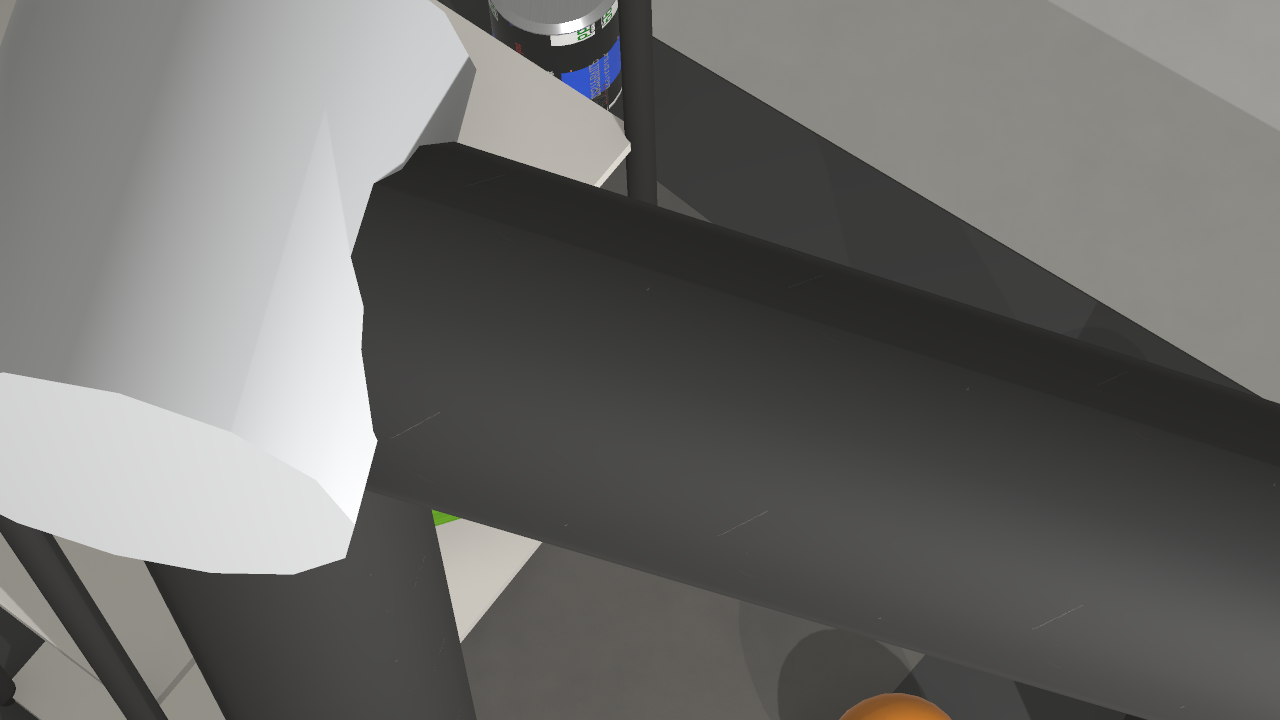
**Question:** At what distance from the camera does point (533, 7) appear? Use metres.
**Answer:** 1.43 m

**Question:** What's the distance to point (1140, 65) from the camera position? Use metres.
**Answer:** 2.30 m

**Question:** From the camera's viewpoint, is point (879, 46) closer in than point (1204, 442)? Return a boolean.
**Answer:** False

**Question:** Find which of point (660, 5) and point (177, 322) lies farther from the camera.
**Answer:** Point (660, 5)

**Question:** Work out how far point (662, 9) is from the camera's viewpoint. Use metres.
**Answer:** 2.33 m

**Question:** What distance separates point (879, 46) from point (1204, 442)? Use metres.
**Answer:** 1.72 m

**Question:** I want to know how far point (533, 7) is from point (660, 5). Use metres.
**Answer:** 0.92 m

